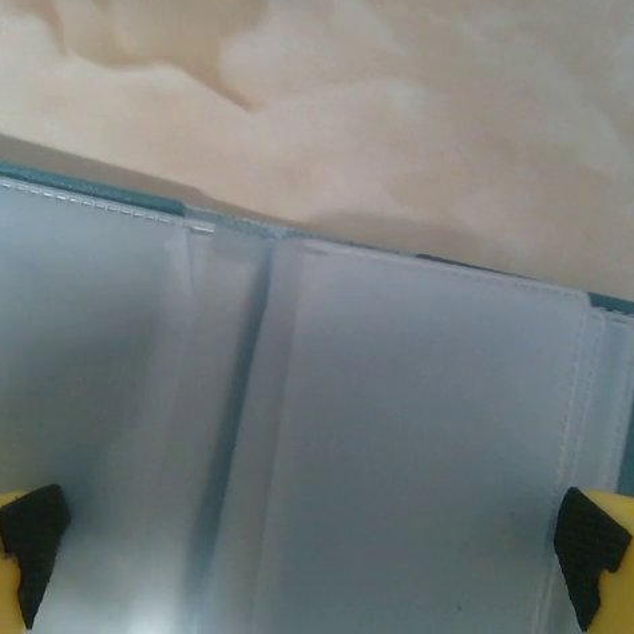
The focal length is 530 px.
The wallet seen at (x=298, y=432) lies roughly 0.6 in from the fingertips.
